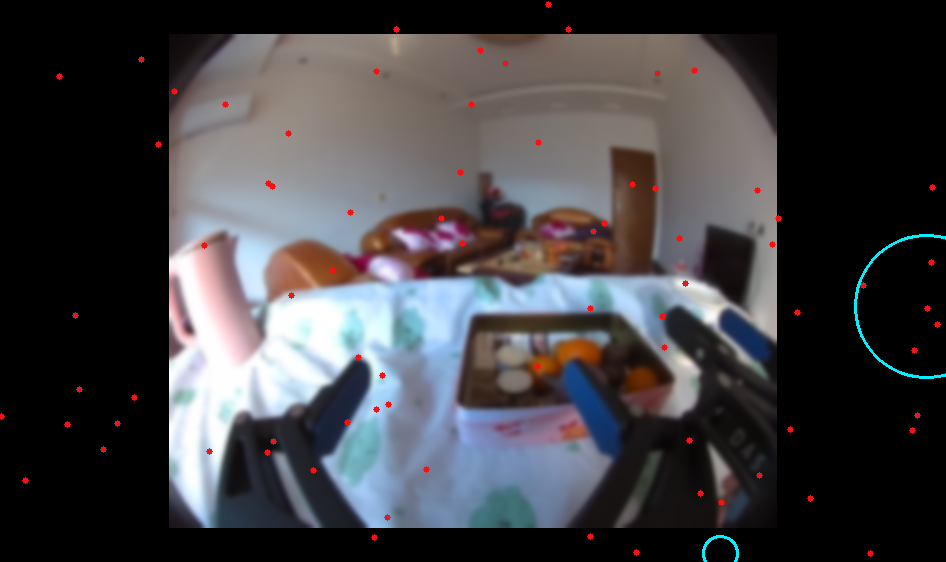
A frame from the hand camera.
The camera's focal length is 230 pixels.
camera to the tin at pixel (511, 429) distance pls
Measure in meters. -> Estimated at 0.15 m.
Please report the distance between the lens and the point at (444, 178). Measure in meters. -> Maybe 3.49 m.
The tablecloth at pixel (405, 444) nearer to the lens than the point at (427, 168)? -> Yep.
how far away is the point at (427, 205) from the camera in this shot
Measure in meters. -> Around 3.32 m.
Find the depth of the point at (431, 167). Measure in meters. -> It's 3.23 m away.
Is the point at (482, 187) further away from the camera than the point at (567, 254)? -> Yep.
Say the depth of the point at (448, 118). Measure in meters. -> Approximately 3.25 m.
